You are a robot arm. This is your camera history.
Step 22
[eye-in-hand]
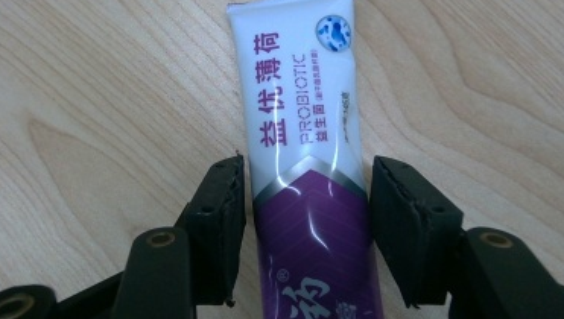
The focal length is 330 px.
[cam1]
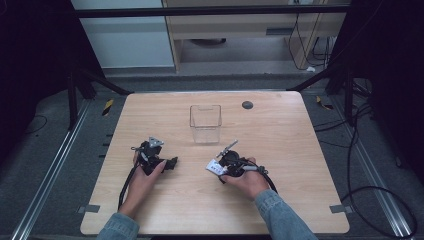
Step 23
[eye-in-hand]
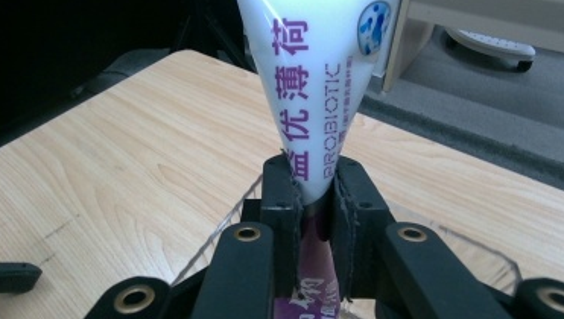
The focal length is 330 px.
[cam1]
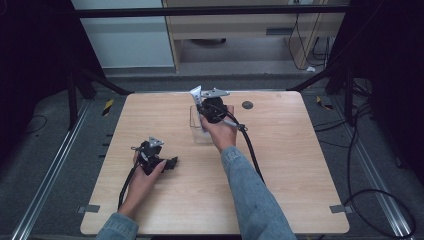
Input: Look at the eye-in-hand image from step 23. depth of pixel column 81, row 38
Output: 1.278 m
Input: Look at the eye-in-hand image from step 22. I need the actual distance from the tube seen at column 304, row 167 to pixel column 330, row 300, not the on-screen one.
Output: 0.037 m
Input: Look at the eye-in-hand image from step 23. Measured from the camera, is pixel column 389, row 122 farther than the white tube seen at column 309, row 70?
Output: yes
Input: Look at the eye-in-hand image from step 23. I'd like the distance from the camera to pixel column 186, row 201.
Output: 0.289 m
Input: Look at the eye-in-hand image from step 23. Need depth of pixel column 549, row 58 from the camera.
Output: 1.530 m
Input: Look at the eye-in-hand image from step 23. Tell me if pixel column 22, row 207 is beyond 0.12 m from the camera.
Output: yes
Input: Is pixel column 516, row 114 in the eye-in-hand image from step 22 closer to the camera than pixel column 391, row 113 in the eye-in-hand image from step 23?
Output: yes
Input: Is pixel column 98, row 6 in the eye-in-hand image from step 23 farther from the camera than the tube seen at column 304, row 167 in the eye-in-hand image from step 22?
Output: yes
